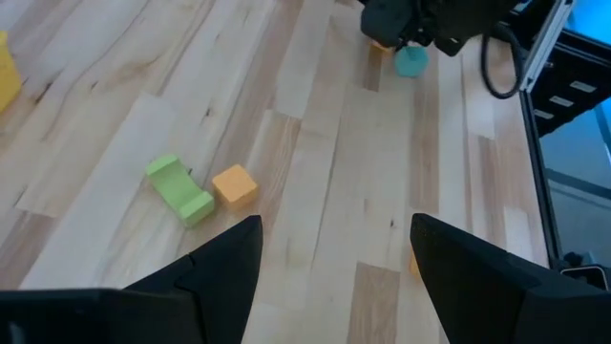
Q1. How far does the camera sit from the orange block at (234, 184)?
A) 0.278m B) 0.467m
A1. A)

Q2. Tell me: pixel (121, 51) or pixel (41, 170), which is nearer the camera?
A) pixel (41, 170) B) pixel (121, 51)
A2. A)

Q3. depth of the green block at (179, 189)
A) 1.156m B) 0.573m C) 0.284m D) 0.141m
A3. C)

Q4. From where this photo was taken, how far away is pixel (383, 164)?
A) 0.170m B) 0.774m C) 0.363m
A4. C)

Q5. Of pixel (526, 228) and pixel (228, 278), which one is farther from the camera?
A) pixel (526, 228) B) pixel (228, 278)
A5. A)

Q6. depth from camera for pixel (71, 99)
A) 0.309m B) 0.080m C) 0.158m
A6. A)

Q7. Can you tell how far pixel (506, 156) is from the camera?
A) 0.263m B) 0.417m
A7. B)

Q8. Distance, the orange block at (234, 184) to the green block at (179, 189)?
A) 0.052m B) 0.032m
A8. A)

